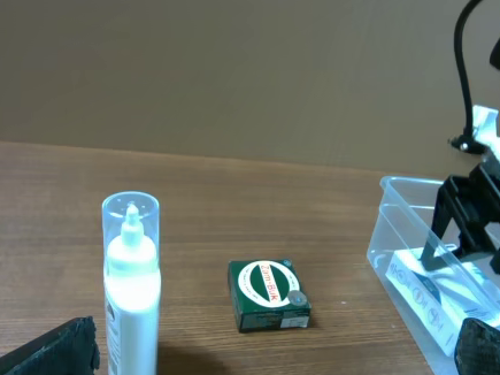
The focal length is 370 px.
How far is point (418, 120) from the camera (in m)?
0.64
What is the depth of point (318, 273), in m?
0.40
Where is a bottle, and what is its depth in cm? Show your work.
Position in the image: (131, 211)
Edges: (105, 298), (159, 297)
Size in the image = sqrt((159 - 105)^2 + (298 - 297)^2) = 54 px
Real size ≈ 2.9 cm
Distance from the camera = focal length * real size / size in the image = 370 * 2.9 / 54 = 19.9 cm
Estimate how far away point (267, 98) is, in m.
0.57
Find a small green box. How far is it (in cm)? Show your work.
Position in the image: (271, 305)
Edges: (231, 297), (301, 291)
Size in the image = sqrt((301 - 231)^2 + (297 - 291)^2) = 70 px
Real size ≈ 6.2 cm
Distance from the camera = focal length * real size / size in the image = 370 * 6.2 / 70 = 32.8 cm
